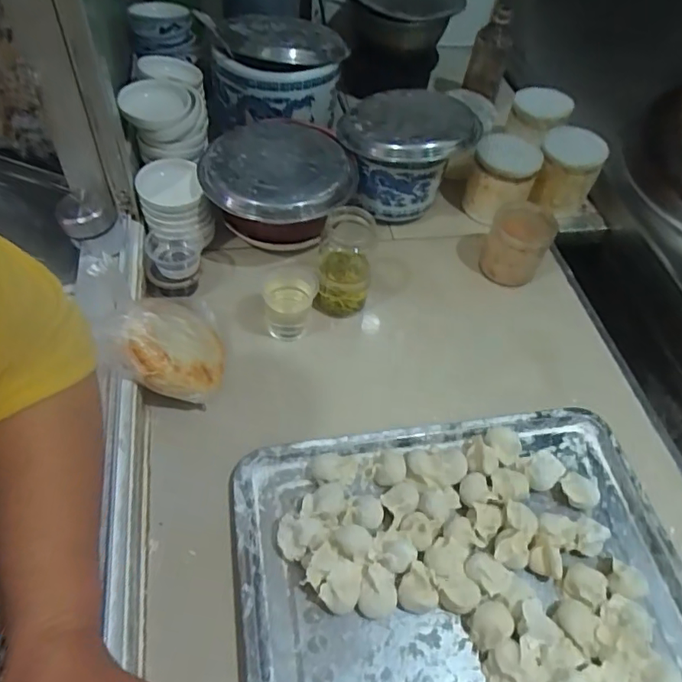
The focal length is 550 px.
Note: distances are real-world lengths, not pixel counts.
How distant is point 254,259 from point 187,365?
0.783ft

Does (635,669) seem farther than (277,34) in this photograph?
No

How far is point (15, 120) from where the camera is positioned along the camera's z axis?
0.721 meters

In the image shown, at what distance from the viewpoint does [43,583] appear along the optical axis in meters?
0.275

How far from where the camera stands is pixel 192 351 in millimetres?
595

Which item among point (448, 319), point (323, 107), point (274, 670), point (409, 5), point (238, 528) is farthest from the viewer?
point (409, 5)

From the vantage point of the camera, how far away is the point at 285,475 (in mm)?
585

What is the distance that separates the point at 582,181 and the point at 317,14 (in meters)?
0.528

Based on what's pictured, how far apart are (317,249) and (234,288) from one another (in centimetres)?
12.6

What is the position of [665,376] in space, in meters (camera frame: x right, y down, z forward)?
(0.478, 0.052, 0.813)

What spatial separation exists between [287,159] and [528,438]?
45.6 cm

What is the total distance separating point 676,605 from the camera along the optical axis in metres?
0.546

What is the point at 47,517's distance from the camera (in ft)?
0.964

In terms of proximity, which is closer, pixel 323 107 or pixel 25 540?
pixel 25 540

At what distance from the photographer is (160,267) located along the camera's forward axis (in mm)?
682

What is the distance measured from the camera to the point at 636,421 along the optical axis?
2.189 ft

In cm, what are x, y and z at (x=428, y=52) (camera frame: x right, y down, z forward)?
(15.7, -51.9, 99.3)

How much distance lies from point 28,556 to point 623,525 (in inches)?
21.84

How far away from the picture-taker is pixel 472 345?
0.721m

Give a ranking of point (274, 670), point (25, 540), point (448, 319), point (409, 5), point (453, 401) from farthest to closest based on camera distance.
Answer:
point (409, 5) → point (448, 319) → point (453, 401) → point (274, 670) → point (25, 540)

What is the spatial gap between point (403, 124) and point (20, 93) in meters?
0.488

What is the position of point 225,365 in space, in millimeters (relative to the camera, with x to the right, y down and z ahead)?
(-135, 29, 647)

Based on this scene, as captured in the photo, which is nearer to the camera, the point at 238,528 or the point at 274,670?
the point at 274,670
